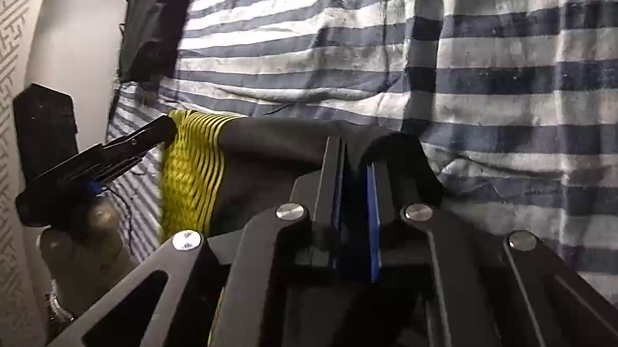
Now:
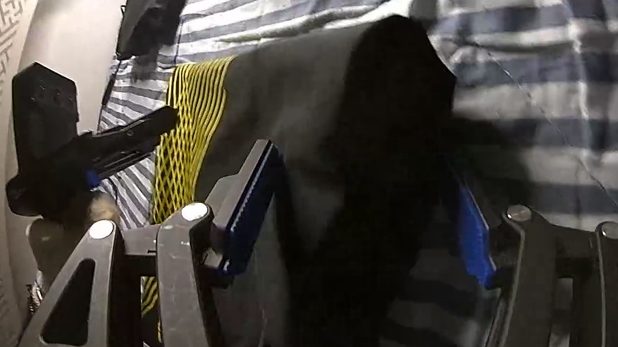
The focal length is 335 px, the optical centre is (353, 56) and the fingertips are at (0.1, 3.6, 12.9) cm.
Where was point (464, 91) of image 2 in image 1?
[452, 201]
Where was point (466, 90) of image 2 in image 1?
[454, 200]
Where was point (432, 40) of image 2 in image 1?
[425, 148]
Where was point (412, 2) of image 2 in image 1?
[407, 104]
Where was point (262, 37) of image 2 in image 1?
[260, 99]
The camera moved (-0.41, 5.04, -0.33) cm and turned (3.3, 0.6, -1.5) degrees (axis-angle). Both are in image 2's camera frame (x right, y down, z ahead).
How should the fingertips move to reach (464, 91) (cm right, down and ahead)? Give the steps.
In image 1: (452, 201)
Lens distortion: too large to triangulate
Estimated depth ≈ 11.2 cm
Right of the camera ≈ 3.9 cm
Down from the camera ≈ 1.2 cm
Offset = (right, down, depth) - fingertips = (3.9, 1.2, 11.2) - (0.1, 3.6, 12.9) = (3.8, -2.4, -1.7) cm
Would the fingertips close on that exact spot? no
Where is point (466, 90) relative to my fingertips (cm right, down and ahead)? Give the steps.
In image 1: (454, 200)
Lens distortion: too large to triangulate
Estimated depth ≈ 11.2 cm
Right of the camera = (x - centre x) * depth / focal length = (466 - 353) * 11.2 / 335 = 3.8 cm
Down from the camera = (y - centre y) * depth / focal length = (90 - 56) * 11.2 / 335 = 1.1 cm
Offset = (right, down, depth) - fingertips = (3.8, 1.1, 11.2) - (0.1, 3.6, 12.9) = (3.7, -2.5, -1.7) cm
Would the fingertips close on that exact spot? no
